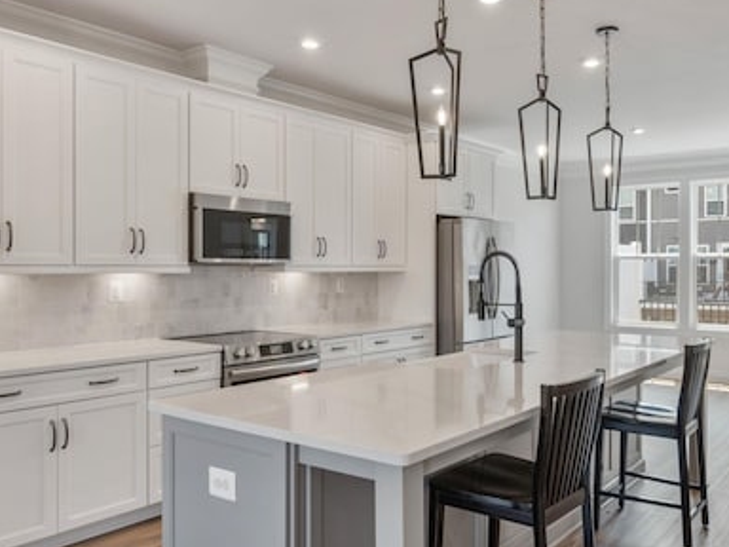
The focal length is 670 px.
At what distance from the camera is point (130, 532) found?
137 inches

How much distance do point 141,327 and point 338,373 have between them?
1830 mm

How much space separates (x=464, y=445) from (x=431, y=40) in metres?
2.82

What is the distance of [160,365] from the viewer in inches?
142

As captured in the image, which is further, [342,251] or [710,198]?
[710,198]

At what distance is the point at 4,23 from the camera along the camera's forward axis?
3.63 metres

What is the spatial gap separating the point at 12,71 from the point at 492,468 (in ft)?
9.23

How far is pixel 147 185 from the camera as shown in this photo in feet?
12.7

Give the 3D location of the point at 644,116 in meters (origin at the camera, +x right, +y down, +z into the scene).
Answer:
(2.45, -1.37, 5.64)

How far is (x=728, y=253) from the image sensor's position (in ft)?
23.6

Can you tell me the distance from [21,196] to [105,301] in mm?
874

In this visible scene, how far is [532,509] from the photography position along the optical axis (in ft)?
6.39

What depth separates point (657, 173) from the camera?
763 cm

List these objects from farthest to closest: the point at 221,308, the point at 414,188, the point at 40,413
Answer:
the point at 414,188 → the point at 221,308 → the point at 40,413

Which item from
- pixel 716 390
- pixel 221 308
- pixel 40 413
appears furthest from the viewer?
pixel 716 390

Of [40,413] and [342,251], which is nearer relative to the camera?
[40,413]

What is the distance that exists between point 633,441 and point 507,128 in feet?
10.9

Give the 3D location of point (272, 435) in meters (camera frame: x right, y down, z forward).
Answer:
(-0.25, 0.44, 1.85)

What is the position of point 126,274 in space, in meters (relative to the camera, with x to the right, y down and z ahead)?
(-1.36, 0.01, 4.05)

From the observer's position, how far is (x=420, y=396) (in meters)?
2.31

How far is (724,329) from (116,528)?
6496 millimetres

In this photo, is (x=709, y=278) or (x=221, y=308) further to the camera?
(x=709, y=278)

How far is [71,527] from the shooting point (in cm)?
327
